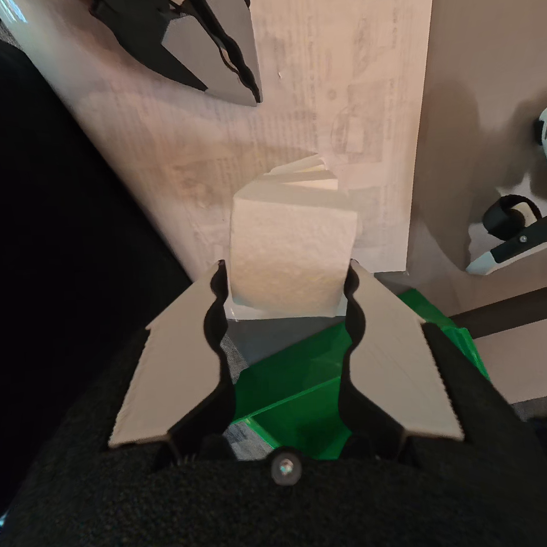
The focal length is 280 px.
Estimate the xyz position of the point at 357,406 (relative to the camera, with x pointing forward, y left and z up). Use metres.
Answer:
(0.067, -0.022, -0.034)

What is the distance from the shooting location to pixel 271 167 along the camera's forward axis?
281 millimetres

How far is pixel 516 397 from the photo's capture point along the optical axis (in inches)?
14.95

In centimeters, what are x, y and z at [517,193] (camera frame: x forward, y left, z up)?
(26.9, -24.6, 8.0)

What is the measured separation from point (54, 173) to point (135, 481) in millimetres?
247

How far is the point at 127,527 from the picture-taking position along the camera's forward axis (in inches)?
1.69

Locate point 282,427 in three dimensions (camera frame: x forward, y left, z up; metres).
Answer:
(0.412, -0.017, -0.239)

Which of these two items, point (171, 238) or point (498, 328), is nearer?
point (171, 238)

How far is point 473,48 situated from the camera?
0.754 feet

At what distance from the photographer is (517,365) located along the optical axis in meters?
0.356

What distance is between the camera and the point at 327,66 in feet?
0.804

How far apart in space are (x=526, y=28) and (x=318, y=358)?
339 mm

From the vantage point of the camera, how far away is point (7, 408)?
16.0cm

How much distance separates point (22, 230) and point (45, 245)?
0.046ft

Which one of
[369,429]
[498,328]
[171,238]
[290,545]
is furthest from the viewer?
[498,328]

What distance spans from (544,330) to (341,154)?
1.118ft

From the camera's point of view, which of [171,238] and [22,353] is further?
[171,238]

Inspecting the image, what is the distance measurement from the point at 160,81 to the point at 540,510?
0.323 metres

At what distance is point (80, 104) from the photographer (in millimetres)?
258

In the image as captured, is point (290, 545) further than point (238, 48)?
No

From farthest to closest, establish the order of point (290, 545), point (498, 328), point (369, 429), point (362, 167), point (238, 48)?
point (498, 328)
point (362, 167)
point (238, 48)
point (369, 429)
point (290, 545)

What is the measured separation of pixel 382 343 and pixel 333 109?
0.244m

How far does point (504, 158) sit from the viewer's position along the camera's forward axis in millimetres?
259
